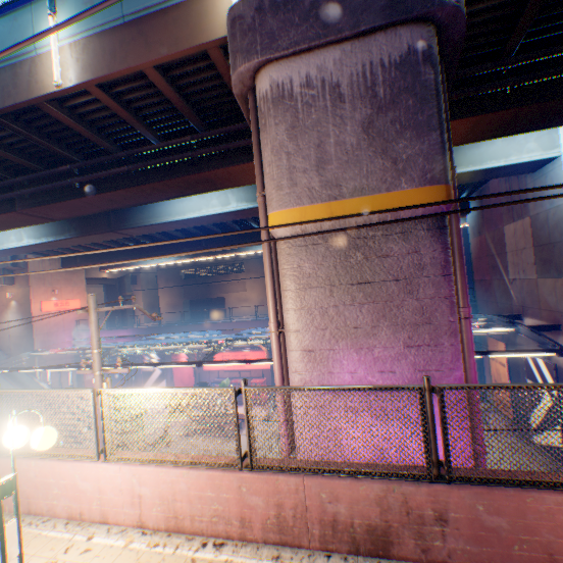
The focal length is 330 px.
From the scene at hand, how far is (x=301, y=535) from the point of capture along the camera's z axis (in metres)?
4.48

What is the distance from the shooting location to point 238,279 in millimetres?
51241

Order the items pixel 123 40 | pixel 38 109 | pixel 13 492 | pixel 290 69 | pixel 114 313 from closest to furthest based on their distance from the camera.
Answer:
pixel 13 492, pixel 290 69, pixel 123 40, pixel 38 109, pixel 114 313

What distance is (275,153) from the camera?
6.24m

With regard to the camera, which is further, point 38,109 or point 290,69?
point 38,109

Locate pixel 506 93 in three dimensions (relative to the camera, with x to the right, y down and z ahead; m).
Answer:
(6.02, -5.04, 9.03)

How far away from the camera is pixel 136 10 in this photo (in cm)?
777

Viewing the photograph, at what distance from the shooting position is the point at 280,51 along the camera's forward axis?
6112 mm

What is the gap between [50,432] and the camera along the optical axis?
397 centimetres

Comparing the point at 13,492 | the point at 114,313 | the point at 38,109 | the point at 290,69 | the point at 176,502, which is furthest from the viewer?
the point at 114,313

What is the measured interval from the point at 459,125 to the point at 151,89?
8899 mm

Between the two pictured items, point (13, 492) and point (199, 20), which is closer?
point (13, 492)

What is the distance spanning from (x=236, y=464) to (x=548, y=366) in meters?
15.2

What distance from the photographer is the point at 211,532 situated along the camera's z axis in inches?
189

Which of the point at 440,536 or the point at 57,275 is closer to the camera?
the point at 440,536

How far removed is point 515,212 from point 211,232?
2180 cm

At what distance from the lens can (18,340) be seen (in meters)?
29.9

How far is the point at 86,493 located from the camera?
209 inches

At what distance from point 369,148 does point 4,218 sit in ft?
52.4

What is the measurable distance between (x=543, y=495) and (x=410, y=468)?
140 centimetres

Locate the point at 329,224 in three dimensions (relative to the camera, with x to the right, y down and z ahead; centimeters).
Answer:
(88, -103, 601)

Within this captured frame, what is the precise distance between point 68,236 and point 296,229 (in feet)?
60.7

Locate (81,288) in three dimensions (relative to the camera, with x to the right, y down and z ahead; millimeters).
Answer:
(-22008, 751, 34946)
